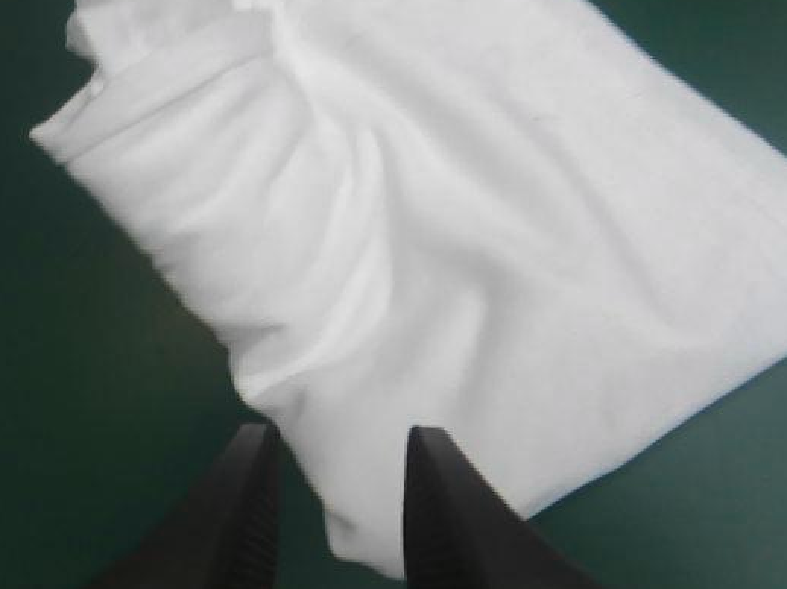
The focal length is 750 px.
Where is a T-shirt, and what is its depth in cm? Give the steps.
Location: (456, 226)
Opposite edges: (210, 327), (619, 31)
Apparent span = sqrt((619 - 210)^2 + (327 - 31)^2) = 505 px
Physical span ≈ 17.7 cm
Depth = focal length * physical span / apparent span = 750 * 17.7 / 505 = 26.3 cm
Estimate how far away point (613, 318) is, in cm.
23.4
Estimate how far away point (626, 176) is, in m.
0.247
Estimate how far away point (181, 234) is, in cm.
28.6
